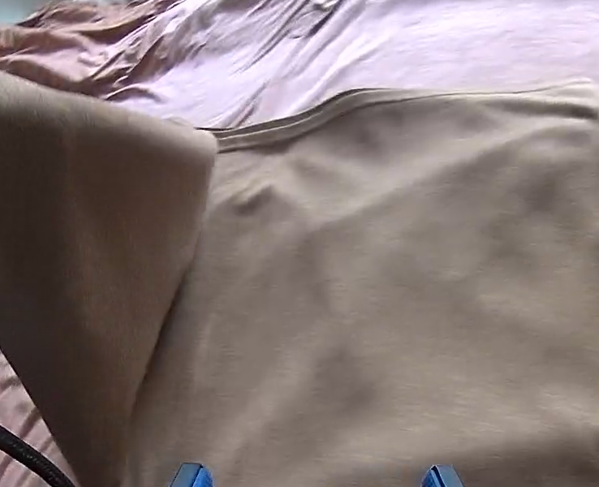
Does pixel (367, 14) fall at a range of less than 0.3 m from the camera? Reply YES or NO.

NO.

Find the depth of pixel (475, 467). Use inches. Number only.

7.8

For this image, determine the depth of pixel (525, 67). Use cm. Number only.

38.2

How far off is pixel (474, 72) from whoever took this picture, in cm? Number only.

40.0

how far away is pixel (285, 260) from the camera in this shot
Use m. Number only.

0.320

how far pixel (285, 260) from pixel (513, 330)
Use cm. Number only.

14.4

